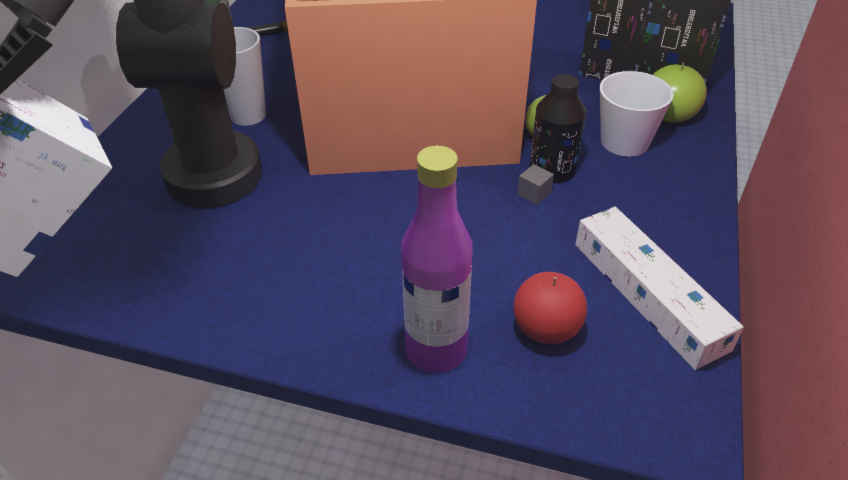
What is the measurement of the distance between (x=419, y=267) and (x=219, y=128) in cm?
35.2

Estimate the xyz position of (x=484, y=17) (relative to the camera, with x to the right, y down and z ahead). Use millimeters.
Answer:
(64, -234, 771)

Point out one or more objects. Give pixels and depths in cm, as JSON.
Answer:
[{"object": "cup", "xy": [630, 123], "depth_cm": 87.6}, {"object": "bottle", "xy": [559, 129], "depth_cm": 82.8}]

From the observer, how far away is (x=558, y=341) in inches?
27.02

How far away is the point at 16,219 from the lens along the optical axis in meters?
0.434

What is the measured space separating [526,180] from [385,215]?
168mm

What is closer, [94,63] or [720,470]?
[720,470]

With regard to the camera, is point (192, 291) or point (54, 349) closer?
point (192, 291)

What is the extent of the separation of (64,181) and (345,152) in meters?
0.465

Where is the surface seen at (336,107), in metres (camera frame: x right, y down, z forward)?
(-0.100, -0.151, 0.834)

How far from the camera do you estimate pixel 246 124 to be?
974mm

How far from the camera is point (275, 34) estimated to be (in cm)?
114.9

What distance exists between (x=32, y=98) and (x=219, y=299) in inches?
13.75

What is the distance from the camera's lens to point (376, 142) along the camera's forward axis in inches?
34.36

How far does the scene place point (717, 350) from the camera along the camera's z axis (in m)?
0.682

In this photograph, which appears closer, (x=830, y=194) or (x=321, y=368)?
(x=321, y=368)

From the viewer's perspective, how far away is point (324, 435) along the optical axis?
1.554 metres

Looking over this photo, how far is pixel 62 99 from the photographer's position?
1013 mm
